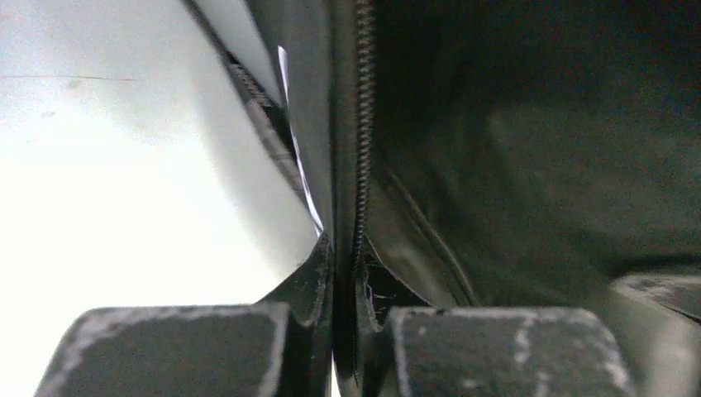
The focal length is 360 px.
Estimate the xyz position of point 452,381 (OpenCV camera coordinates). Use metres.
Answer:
(0.009, 0.016, 0.030)

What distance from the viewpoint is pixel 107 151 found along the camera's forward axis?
0.184 metres

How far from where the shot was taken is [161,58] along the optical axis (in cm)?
20.3

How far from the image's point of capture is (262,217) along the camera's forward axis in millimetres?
230

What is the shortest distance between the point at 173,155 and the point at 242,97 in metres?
0.056

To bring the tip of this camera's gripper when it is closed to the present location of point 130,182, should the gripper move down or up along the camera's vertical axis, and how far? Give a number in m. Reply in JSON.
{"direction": "up", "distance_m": 0.027}

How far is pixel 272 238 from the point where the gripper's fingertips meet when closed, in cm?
9.8

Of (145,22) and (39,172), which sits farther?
(145,22)

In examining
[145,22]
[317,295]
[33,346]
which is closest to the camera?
[317,295]

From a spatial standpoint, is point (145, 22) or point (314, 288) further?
point (145, 22)

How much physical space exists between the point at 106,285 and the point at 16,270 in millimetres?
35

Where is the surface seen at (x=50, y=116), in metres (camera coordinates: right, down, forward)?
(-0.148, -0.041, 0.171)

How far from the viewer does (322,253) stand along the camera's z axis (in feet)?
0.387

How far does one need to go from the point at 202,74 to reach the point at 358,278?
178 millimetres

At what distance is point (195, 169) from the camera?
0.685 feet

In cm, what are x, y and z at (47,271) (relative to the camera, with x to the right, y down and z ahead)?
(-14.4, 3.4, 16.6)

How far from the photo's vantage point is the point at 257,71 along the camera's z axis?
220mm

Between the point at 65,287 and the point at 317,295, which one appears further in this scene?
the point at 65,287

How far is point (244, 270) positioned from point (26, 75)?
0.477ft

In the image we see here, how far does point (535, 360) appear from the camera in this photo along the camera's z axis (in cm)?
3.2

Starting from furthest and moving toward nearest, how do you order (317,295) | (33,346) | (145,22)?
(145,22) → (33,346) → (317,295)

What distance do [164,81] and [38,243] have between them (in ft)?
0.341

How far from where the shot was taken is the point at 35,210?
166mm

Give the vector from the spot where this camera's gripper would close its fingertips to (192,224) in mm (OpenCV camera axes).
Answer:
(-91, -3, 56)

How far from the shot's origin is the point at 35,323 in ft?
0.532

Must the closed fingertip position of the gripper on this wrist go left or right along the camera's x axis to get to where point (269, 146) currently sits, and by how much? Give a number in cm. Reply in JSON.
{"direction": "left", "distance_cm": 5.0}

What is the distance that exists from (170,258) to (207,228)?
2.5cm
